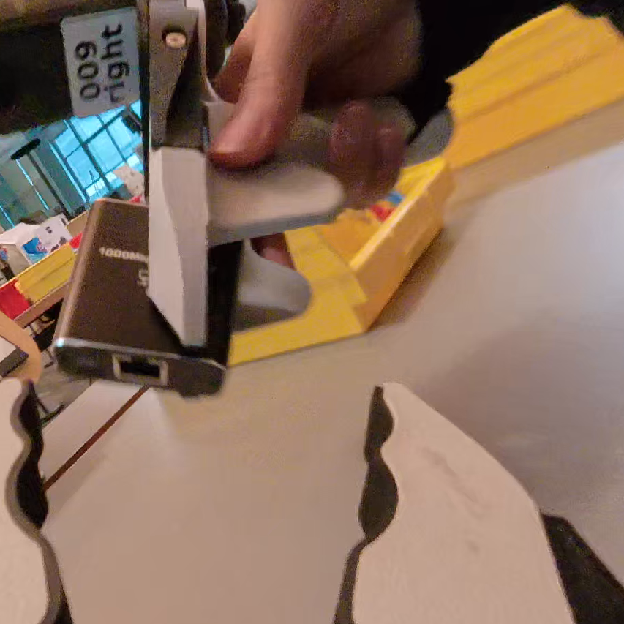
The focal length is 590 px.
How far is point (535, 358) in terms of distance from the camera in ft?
1.066

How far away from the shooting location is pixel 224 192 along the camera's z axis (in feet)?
0.623

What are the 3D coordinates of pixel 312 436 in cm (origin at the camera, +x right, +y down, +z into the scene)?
(-0.2, 7.7, 35.5)

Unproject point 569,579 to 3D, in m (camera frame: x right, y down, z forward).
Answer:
(0.033, 0.036, 0.079)

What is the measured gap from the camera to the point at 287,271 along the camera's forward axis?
0.782ft

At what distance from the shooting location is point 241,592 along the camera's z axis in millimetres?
249

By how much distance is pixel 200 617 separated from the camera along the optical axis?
0.246 m

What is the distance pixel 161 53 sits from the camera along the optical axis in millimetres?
190

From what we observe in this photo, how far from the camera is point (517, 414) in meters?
0.287

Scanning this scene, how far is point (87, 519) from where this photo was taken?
1.280 ft

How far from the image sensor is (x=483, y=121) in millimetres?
751
